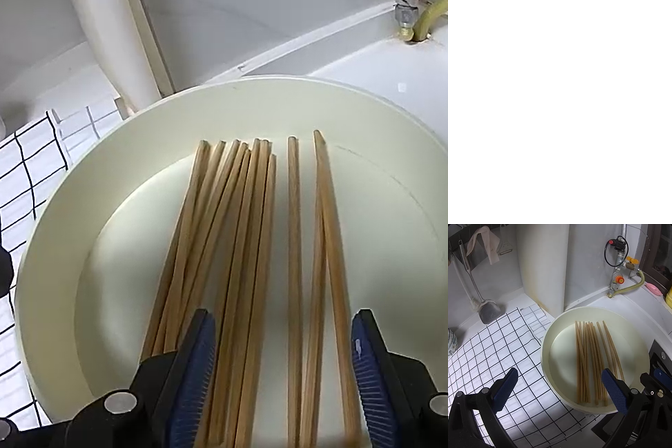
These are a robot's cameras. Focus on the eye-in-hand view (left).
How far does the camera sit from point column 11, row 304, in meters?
0.353
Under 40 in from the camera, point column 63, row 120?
Yes.
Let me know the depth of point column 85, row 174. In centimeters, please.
31.7
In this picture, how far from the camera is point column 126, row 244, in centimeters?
32.7
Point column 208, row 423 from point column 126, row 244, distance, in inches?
6.0
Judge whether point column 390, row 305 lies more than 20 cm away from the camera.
Yes.
